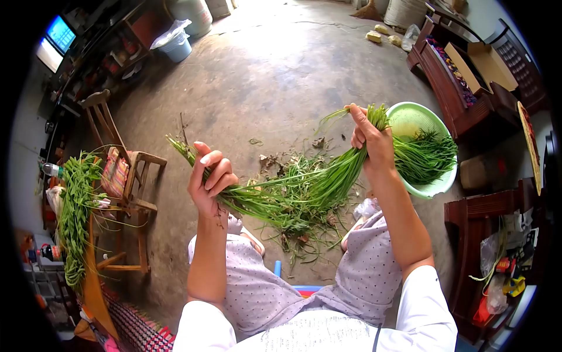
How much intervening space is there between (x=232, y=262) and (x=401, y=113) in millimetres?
702

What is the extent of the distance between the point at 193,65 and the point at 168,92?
0.306 meters

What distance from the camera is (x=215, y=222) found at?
28.6cm

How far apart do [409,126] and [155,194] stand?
138.0cm

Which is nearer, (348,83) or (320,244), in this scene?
(320,244)

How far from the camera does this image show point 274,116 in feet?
3.112

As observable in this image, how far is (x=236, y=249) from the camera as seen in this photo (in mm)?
419

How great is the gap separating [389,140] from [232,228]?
531 millimetres

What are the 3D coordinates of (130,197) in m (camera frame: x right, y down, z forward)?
(-0.784, 0.106, 0.669)

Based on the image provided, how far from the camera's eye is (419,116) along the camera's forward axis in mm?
503

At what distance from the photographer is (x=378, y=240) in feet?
1.201

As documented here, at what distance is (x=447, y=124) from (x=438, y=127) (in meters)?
0.481

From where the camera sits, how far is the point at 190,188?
24.9cm

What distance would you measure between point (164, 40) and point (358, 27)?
1.606 meters

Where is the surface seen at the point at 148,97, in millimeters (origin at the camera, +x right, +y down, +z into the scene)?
(-1168, -685, 1127)

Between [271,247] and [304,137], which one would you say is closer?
[271,247]

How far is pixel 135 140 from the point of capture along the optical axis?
41.00 inches

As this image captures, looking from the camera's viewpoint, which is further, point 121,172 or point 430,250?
point 121,172

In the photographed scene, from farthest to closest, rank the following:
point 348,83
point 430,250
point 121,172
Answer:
1. point 348,83
2. point 121,172
3. point 430,250

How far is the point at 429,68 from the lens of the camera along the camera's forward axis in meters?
0.717

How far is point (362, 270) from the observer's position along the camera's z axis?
0.384 meters

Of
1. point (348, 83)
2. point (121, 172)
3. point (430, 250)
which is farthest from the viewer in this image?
point (348, 83)

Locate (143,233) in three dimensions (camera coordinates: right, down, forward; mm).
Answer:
(-897, 365, 854)
